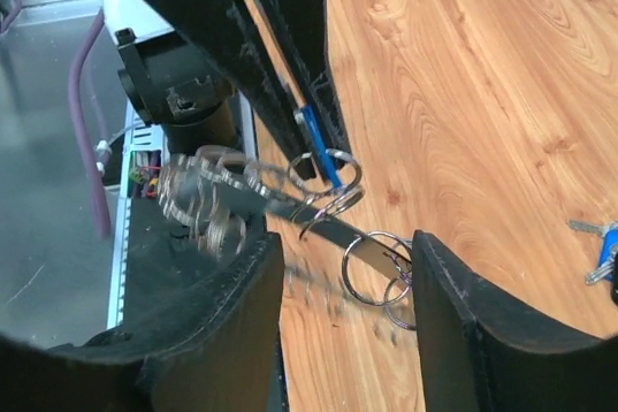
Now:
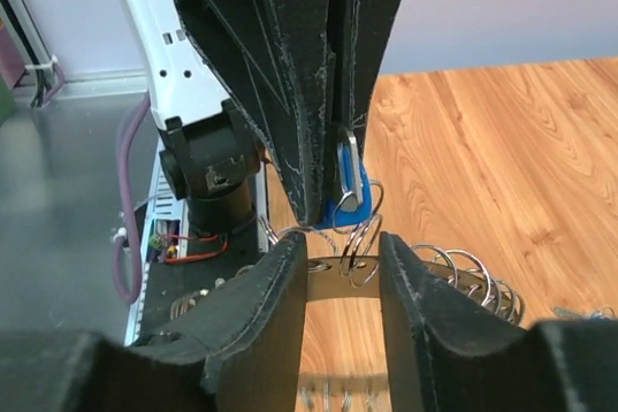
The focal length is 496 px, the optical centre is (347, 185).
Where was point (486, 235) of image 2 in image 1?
[494, 146]
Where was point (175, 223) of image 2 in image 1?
[156, 154]
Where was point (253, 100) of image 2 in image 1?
moved
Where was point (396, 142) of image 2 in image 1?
[392, 50]
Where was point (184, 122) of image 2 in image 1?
[139, 36]
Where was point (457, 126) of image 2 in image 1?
[459, 28]
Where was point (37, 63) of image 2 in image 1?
out of view
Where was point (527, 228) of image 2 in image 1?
[539, 136]
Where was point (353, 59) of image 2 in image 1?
moved
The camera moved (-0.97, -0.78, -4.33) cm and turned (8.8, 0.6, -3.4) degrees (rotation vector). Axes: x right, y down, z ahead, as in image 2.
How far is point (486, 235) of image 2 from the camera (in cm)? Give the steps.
Same point in image 1: (494, 146)
Lens distortion: small
Without the rotation = (494, 146) rotated by (-8.8, -0.6, 3.4) degrees = (488, 231)
Disparity in y = 231 - 235 = -4 px, too small to triangulate
Depth: about 51.9 cm
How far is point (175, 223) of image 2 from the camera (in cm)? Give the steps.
Same point in image 1: (156, 154)
Lens distortion: small
Without the rotation = (156, 154) rotated by (-8.8, -0.6, 3.4) degrees = (150, 219)
Disparity in x = 150 - 175 = -25 px
Pixels from centre = 150 - 347 = -197 px
Depth = (focal length * move right - pixels from centre * move ahead) / disparity = (496 * (-0.97) - (-197) * (-4.33)) / (-25) = (-481.12 - 853.01) / (-25) = -1334.13 / (-25) = 53.4 cm
